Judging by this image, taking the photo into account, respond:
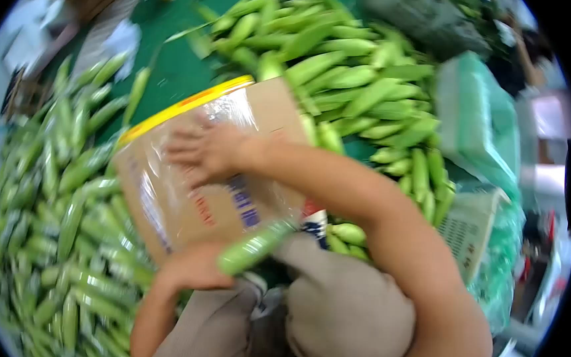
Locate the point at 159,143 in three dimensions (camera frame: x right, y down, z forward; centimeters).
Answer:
(-25.6, -7.4, 35.8)

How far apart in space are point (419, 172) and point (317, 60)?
1.595 ft

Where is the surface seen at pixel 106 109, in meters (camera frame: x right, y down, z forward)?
(-0.614, -0.253, 0.472)

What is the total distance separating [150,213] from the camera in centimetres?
34.6

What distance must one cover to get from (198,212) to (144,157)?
172 mm

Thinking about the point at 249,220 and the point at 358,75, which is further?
the point at 358,75

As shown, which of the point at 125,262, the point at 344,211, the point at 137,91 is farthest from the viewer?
the point at 137,91

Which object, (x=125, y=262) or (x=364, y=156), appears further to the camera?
(x=364, y=156)

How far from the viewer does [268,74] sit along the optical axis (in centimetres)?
49.7

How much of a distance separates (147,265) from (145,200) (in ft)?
0.653

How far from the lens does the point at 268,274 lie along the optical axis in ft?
1.990

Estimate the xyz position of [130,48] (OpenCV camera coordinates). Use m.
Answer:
(-0.552, -0.493, 0.468)

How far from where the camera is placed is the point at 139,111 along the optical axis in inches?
20.11

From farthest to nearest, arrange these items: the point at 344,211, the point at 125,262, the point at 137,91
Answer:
the point at 137,91, the point at 125,262, the point at 344,211

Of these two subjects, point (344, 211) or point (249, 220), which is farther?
point (249, 220)

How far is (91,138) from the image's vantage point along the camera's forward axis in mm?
475

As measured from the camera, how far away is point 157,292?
24.6 cm

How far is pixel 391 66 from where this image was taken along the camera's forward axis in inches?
21.62

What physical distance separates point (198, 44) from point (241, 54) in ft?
0.584

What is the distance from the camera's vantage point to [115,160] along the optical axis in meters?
0.384

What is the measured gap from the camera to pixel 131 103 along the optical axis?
19.77 inches

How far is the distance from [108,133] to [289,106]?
617 millimetres

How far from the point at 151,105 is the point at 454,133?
1.076 meters
